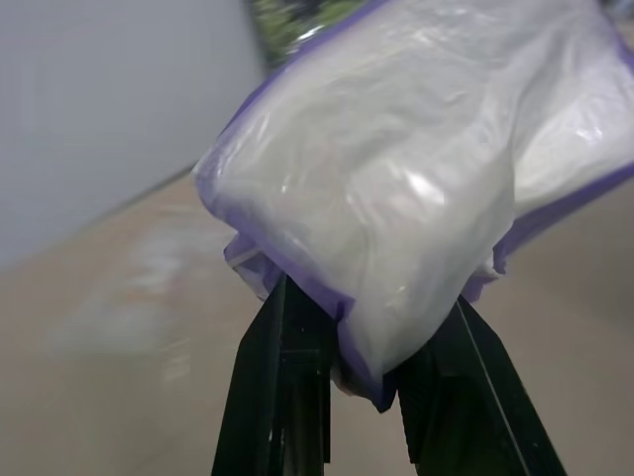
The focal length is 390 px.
The spot at (435,435) lies at roughly 6.2 centimetres from the camera.
The distance between the lens and the spot at (565,164) is 7.6 centimetres.
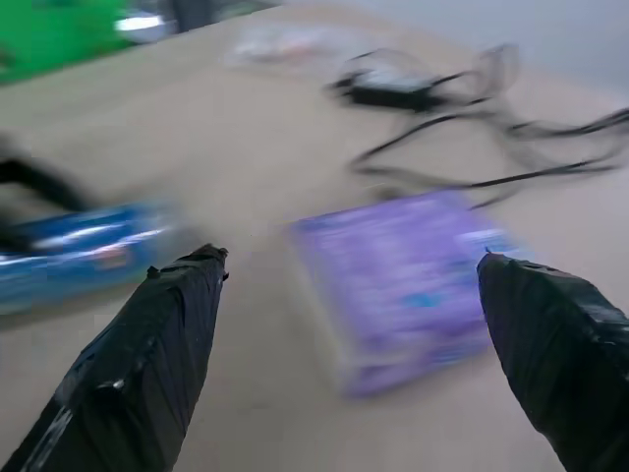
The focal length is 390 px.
The spot at (339,385) lies at roughly 21.3 centimetres from the camera.
The distance between the lens and the spot at (390,256) is 21.1 centimetres.
